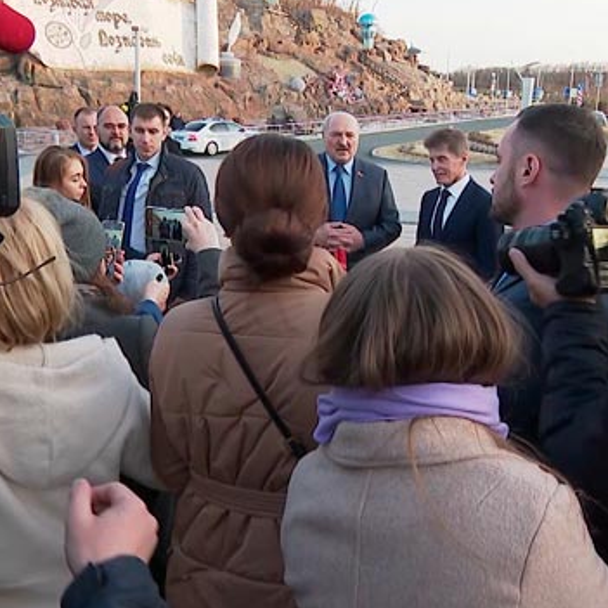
Can you tell me whether the blue tie at <130, 205> or the lilac scarf at <409, 406> is closer to the camera?
a: the blue tie
b: the lilac scarf
b
Depth to the knit hat at <75, 231>, please.
a: 1.9 ft
b: 6.7 ft
c: 12.7 ft
d: 3.5 ft
b
